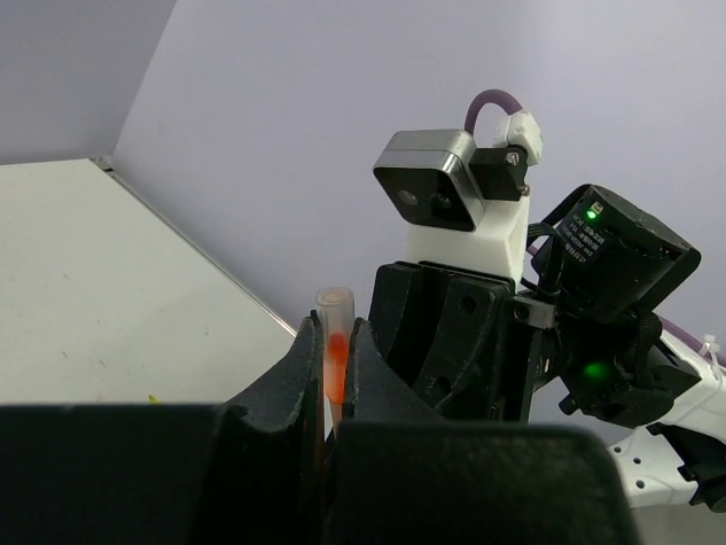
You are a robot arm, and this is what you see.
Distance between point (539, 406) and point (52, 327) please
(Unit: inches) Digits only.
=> 26.8
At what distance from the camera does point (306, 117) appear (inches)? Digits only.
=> 26.8
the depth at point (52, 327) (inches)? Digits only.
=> 19.0
